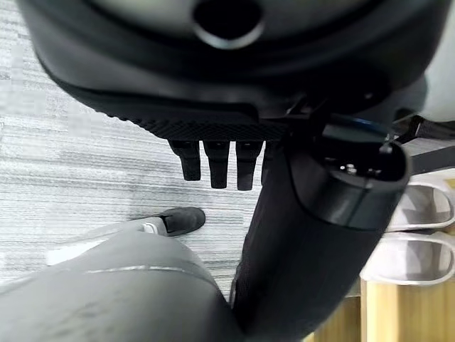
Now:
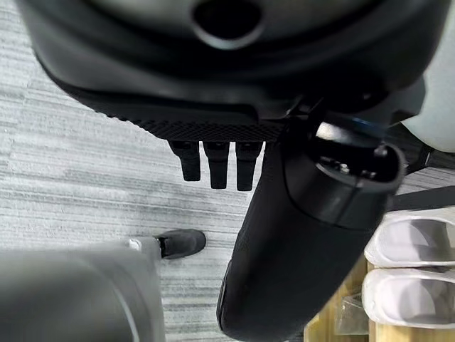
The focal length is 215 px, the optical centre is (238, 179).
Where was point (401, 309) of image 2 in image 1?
[390, 269]
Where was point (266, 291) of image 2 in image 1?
on the gripper
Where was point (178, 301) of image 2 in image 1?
hidden
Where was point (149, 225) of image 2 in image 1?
[149, 204]
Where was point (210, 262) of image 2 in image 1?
[210, 238]
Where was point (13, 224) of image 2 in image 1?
[13, 208]
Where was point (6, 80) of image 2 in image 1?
out of view
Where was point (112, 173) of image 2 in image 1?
[108, 154]
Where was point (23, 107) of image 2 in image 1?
[10, 89]
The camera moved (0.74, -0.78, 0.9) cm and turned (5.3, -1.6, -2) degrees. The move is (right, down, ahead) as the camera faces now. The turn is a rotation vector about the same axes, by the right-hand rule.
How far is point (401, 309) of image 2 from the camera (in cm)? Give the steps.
Same point in image 1: (390, 269)
Lens distortion: small
With the camera's turn undone = (390, 269) rotated by (-5.3, 1.6, 2) degrees = (403, 301)
Disparity in y = 301 − 309 = -8 px, too small to triangulate
Estimated depth ≈ 29.3 cm
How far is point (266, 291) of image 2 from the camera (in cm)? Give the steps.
Same point in image 1: it moves with the camera, so can't triangulate
Estimated depth ≈ 6.8 cm
